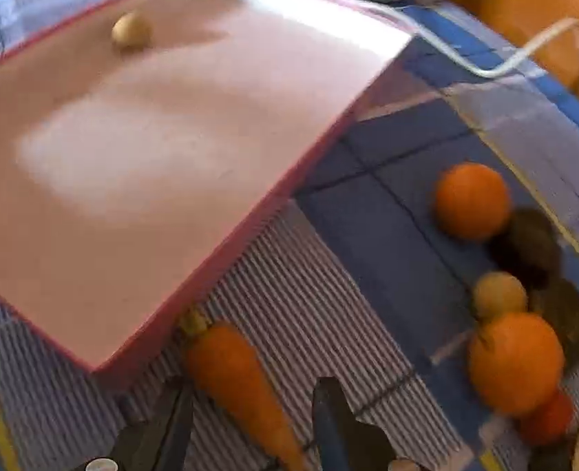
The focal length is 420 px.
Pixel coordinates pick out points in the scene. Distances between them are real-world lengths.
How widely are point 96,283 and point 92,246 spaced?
0.67 inches

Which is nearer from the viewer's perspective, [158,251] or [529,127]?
[158,251]

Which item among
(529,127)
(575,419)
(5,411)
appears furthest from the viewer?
(529,127)

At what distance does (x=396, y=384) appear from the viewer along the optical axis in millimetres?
150

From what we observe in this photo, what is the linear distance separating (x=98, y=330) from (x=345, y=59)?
233 millimetres

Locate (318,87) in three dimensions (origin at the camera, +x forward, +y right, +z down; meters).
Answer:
(0.245, 0.018, -0.089)

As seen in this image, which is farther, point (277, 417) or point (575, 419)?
point (575, 419)

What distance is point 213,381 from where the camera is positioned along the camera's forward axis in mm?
123

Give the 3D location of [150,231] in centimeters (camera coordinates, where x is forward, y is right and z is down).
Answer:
(16.3, -5.5, -0.2)

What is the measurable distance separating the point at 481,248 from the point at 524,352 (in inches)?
3.05

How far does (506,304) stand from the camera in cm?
16.2

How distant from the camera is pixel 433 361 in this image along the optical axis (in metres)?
0.159

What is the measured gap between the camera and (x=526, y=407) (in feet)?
0.430

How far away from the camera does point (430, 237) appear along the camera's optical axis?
7.78 inches

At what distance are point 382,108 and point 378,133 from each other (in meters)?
0.026

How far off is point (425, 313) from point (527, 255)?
0.209 ft

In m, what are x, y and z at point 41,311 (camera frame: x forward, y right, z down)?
(0.134, -0.090, 0.026)

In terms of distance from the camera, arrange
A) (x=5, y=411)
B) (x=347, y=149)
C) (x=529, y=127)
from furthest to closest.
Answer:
(x=529, y=127), (x=347, y=149), (x=5, y=411)

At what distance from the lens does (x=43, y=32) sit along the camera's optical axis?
0.674 ft

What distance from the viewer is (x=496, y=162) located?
0.248 m

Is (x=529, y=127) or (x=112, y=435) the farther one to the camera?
(x=529, y=127)

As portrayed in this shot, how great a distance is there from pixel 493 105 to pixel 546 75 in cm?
14.7

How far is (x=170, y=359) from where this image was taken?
135 mm
